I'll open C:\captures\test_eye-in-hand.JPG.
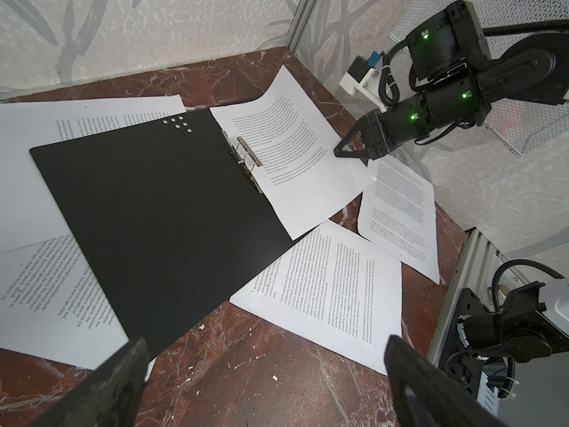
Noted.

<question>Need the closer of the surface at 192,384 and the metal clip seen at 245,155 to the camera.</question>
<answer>surface at 192,384</answer>
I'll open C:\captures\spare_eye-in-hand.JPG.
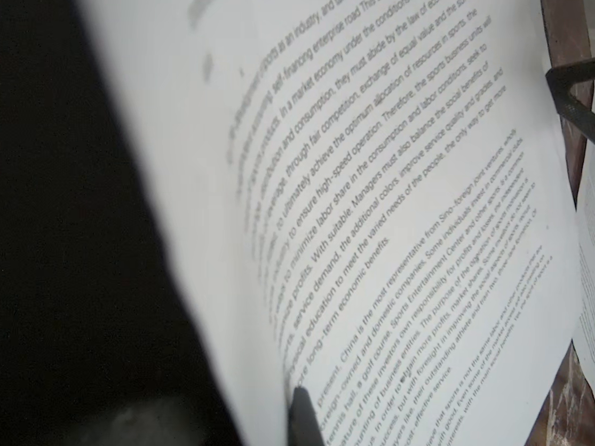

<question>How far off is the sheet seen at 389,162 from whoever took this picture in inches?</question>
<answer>5</answer>
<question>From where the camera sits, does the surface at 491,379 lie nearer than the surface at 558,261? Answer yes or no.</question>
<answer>Yes.</answer>
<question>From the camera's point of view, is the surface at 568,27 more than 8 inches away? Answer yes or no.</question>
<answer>Yes.</answer>
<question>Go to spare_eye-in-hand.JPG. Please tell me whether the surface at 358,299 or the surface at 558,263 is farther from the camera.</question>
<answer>surface at 558,263</answer>
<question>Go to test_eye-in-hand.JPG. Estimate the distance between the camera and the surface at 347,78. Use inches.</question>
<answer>16</answer>
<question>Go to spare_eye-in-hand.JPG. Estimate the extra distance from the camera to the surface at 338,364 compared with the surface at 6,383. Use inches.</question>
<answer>2</answer>
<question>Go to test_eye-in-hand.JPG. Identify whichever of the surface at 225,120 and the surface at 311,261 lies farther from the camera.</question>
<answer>surface at 225,120</answer>
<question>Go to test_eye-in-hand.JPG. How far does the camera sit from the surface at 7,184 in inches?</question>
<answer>11</answer>
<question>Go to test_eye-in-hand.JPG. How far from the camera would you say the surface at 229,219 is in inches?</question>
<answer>15</answer>
